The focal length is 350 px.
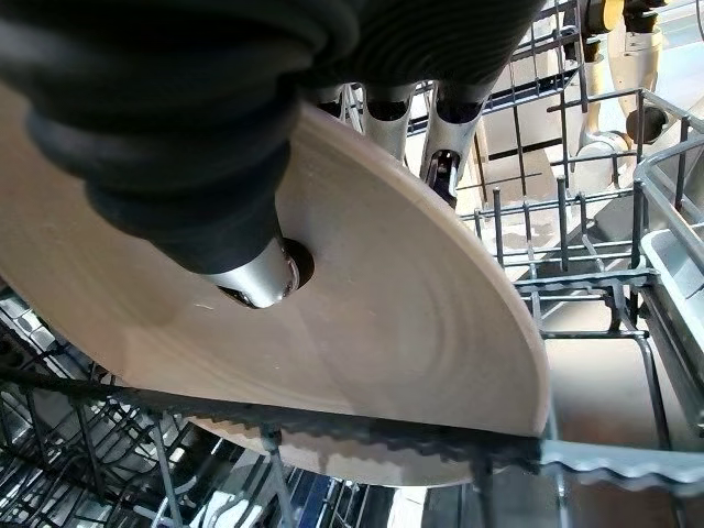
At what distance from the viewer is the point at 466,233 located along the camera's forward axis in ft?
0.267

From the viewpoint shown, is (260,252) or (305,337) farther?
(305,337)

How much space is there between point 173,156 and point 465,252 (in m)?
0.065

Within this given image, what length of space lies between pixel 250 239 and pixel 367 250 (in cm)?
3.9

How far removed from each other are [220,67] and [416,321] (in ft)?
0.286

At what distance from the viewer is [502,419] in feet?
0.392

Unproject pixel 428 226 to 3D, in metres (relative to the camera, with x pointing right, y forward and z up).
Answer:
(0.022, 0.082, 0.013)

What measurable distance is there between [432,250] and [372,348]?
0.057m

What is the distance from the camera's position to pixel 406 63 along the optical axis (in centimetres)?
6.9

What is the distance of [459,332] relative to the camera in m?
0.105

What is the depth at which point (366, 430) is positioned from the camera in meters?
0.148

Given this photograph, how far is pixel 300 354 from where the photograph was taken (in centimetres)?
15.6

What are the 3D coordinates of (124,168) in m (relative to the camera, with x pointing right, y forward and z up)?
(-0.029, 0.049, 0.016)

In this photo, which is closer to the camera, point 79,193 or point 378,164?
point 378,164

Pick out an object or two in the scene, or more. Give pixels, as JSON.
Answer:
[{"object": "plate", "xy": [363, 342]}]

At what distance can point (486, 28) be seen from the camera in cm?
6.3

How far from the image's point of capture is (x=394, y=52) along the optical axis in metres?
0.068

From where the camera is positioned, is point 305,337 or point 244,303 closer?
point 244,303
